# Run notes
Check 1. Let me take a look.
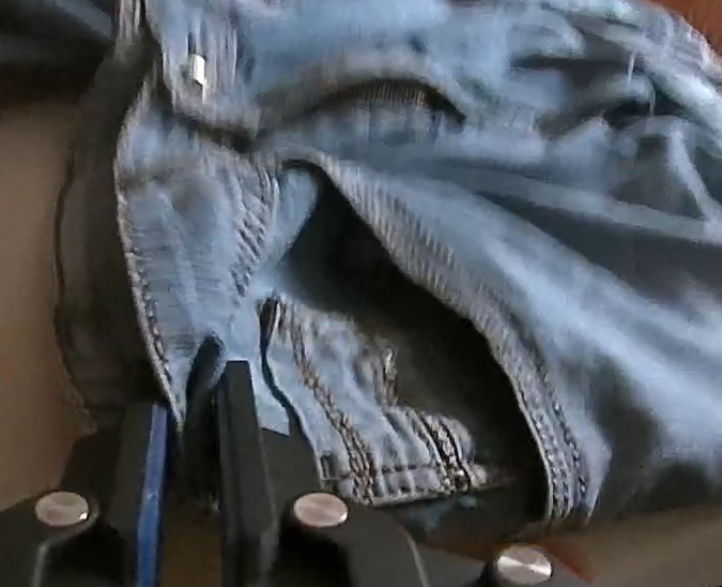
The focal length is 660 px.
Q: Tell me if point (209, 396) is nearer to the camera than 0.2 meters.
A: Yes
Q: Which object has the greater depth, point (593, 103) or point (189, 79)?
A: Point (593, 103)
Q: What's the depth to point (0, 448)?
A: About 0.146 meters
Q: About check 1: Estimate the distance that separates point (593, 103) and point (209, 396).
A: About 0.285 meters
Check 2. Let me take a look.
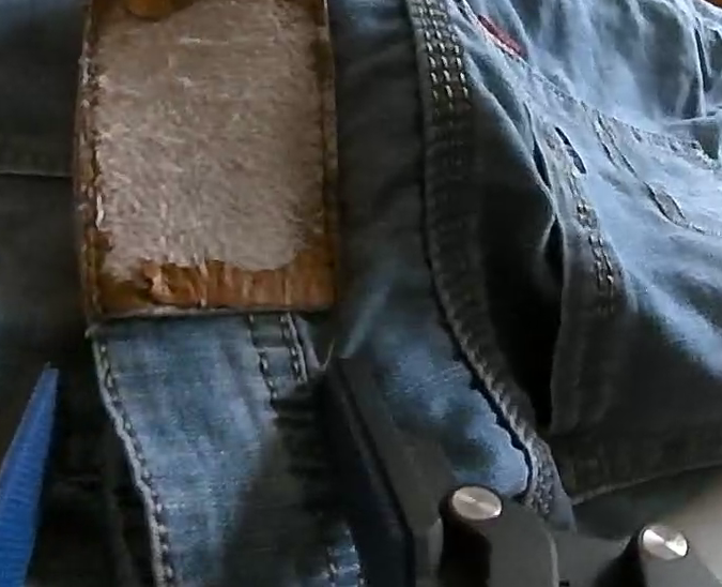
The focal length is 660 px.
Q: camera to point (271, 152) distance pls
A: About 0.123 meters
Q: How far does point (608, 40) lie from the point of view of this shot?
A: About 0.243 meters
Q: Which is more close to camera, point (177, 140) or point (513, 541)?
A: Point (513, 541)
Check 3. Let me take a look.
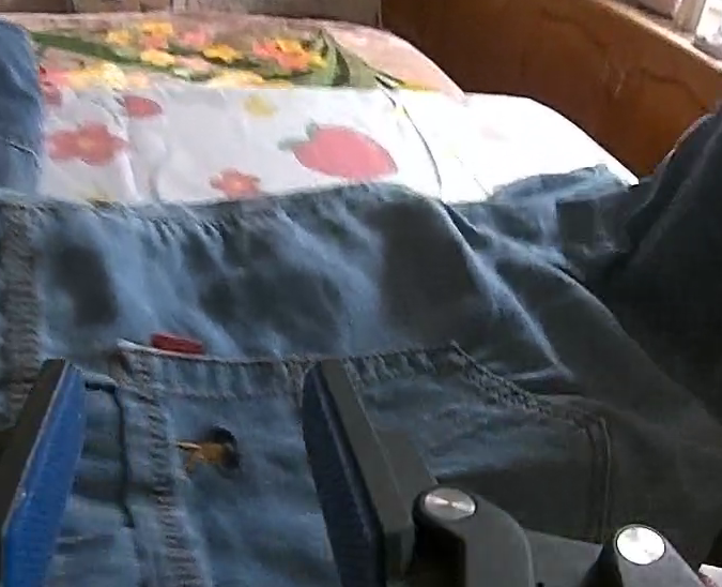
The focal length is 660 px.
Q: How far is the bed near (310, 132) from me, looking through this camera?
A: About 0.469 meters
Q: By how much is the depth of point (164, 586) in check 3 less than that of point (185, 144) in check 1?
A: 0.050 meters
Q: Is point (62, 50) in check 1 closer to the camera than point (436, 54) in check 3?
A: Yes
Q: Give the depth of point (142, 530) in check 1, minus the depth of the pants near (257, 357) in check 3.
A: -0.162 meters
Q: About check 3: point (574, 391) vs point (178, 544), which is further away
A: Point (574, 391)
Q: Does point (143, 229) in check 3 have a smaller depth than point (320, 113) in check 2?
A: No
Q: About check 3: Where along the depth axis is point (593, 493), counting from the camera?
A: About 0.213 meters
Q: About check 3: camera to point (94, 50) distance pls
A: About 1.155 meters
